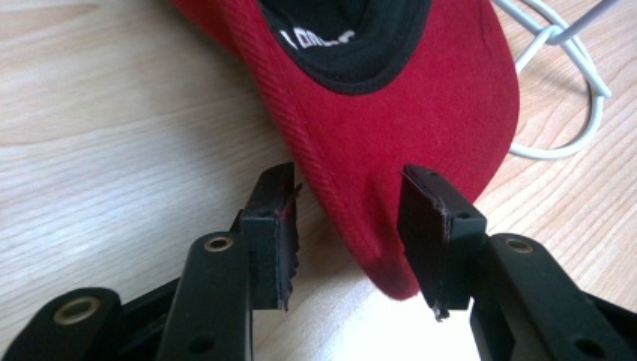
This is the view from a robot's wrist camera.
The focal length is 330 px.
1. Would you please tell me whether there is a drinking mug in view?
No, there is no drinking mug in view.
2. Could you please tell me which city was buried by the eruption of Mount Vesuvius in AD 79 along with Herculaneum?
Pompeii was buried by that eruption along with Herculaneum.
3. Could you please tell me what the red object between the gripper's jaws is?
A red cap
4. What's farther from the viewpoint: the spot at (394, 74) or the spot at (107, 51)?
The spot at (394, 74).
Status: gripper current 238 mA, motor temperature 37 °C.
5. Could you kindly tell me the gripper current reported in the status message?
The reported gripper current is 238 mA.
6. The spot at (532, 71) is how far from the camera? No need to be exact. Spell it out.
Twenty-one centimetres.
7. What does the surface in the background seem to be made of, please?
Light wood or wood laminate
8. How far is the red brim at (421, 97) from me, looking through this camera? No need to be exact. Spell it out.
Seventeen centimetres.
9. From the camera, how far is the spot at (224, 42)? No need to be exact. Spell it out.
Fourteen centimetres.
